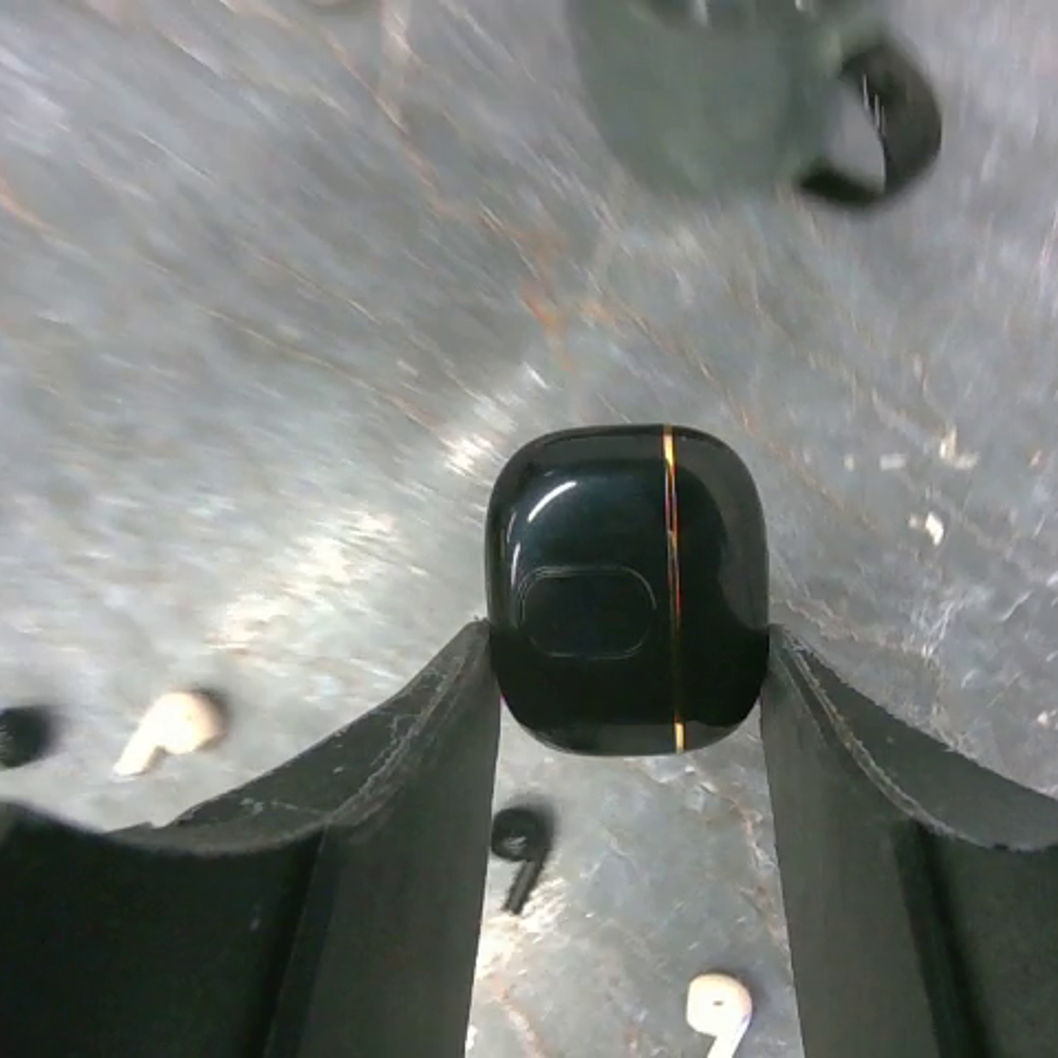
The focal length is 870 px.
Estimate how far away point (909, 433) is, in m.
0.26
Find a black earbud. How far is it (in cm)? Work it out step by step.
Position in the image: (521, 827)
Opposite edges: (522, 807), (522, 907)
Span in the image = 907 - 807 = 100 px
Physical span: about 2.9 cm
Distance = focal length * physical span / span in the image = 870 * 2.9 / 100 = 25.2 cm
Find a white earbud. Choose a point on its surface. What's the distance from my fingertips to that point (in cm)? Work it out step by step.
Where the fingertips would meet: pixel (635, 651), depth: about 14.9 cm
White earbud: pixel (717, 1003), depth: about 23.8 cm
Forward = object depth - fingertip depth = 23.8 - 14.9 = 8.9 cm
Right of the fingertips: about 2.2 cm
Down from the fingertips: about 11.1 cm
Straight-line distance = sqrt(forward^2 + right^2 + down^2) = sqrt(8.9^2 + 2.2^2 + 11.1^2) = 14.4 cm
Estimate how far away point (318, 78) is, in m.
0.28
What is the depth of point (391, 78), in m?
0.28
